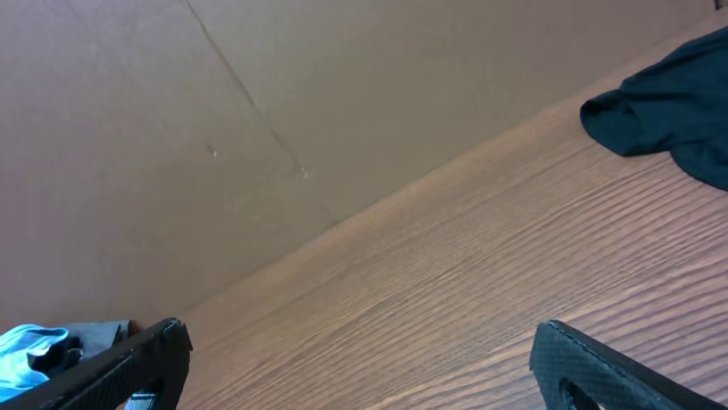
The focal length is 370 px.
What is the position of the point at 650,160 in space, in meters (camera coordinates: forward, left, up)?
(0.367, -0.291, 0.044)

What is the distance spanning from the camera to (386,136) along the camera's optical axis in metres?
0.599

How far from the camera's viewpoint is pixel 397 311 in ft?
1.269

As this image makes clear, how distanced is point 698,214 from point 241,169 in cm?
56.3

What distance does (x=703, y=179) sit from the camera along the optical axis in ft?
1.016

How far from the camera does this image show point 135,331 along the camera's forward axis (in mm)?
720

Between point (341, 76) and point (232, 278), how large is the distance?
0.414 m

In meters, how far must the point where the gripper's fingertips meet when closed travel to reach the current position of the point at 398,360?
0.262

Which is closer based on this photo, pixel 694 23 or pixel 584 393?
pixel 584 393

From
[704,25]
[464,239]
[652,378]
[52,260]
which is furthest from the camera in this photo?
[52,260]

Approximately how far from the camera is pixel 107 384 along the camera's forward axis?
6.6cm

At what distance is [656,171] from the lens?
0.349 m

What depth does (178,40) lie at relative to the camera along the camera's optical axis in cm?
52.1

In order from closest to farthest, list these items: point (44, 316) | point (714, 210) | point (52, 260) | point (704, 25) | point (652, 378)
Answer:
point (652, 378) < point (714, 210) < point (704, 25) < point (52, 260) < point (44, 316)

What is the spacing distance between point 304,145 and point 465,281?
1.135 ft

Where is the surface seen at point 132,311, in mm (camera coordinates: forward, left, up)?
(705, 440, -208)

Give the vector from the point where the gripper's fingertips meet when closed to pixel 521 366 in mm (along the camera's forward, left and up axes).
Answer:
(170, -117, -83)

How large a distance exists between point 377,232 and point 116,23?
469 mm

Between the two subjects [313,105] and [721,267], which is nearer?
[721,267]

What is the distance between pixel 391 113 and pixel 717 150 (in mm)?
385

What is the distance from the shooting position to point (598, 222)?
13.26 inches

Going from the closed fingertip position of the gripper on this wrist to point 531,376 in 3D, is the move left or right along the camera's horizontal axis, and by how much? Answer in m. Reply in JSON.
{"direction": "right", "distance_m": 0.120}

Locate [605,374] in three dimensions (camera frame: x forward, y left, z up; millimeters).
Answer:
(68, -46, -32)

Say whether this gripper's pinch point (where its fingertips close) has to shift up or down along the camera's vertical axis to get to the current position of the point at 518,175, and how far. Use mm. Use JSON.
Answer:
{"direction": "up", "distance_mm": 70}

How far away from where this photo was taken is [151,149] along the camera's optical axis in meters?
0.580

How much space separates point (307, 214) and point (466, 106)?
0.320 meters
